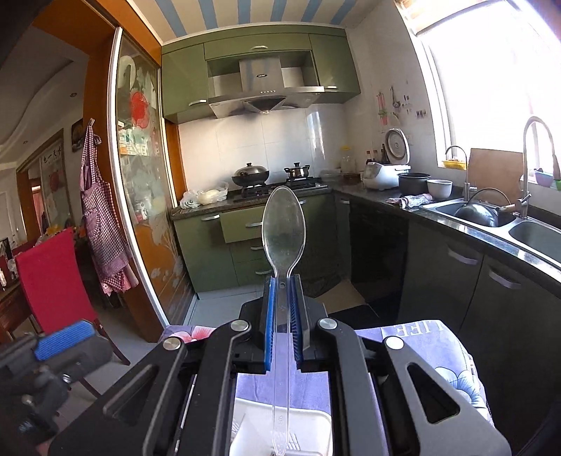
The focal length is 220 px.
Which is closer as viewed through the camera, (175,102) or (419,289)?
(419,289)

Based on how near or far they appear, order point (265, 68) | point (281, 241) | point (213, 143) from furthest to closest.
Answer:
point (213, 143)
point (265, 68)
point (281, 241)

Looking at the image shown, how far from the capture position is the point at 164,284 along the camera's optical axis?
4.112ft

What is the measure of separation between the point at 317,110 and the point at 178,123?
1.382 metres

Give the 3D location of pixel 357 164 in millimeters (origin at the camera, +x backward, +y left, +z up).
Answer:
(-2008, -793, 674)

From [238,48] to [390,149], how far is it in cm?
149.3

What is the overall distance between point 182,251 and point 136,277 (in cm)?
62.6

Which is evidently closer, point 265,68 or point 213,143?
point 265,68

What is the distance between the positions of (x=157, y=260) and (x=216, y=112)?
4.236 feet

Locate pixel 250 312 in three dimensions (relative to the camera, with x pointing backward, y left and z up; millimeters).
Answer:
(-91, 13, -36)

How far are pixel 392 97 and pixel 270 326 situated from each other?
6.006 feet

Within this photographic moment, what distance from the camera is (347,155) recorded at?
2020mm

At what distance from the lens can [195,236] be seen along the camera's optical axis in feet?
5.135

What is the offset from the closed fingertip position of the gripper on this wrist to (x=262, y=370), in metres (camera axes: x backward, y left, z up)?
(0.063, 0.007, -0.013)

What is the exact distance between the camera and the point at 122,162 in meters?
0.929

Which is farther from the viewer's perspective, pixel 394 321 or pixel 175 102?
pixel 175 102

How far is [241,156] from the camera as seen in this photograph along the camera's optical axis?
196.6 centimetres

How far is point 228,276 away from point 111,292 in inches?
37.32

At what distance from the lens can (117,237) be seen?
92.6 centimetres

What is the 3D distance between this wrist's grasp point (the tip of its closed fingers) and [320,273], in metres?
1.730

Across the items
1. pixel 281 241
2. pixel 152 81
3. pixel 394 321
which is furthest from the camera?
pixel 152 81

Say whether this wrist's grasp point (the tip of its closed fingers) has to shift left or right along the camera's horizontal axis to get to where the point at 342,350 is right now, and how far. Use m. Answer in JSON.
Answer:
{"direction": "right", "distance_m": 0.020}

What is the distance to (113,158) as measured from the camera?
800mm

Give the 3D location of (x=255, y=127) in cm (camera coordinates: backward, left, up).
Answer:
(-191.0, 22.2, 100.3)

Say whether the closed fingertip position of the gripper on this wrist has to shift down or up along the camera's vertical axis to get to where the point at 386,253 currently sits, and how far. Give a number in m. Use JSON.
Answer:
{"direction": "down", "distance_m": 0.074}

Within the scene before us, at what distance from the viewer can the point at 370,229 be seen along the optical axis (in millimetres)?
1126

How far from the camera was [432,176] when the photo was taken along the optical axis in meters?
1.130
